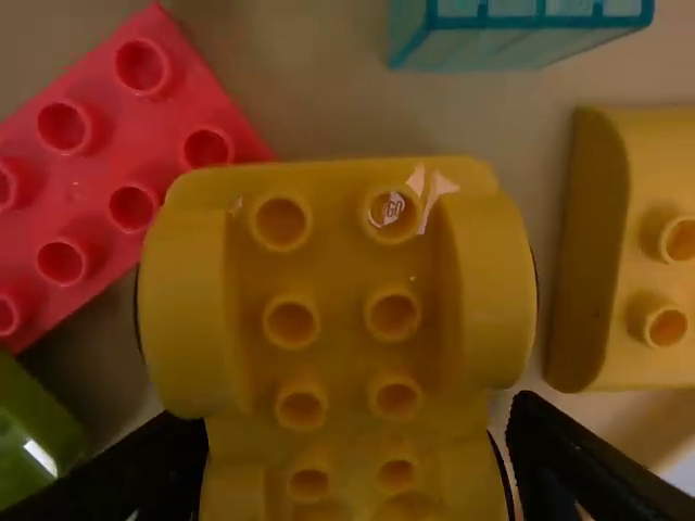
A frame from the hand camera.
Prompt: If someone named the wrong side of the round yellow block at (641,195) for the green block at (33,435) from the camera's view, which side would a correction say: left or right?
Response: left

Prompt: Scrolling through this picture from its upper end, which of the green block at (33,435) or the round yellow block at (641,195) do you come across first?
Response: the round yellow block

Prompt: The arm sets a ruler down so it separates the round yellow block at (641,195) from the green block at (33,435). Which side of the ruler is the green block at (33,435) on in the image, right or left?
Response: left

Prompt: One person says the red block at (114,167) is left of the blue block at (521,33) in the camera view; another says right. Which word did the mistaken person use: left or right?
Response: right

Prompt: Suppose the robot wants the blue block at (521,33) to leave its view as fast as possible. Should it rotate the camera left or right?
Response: left

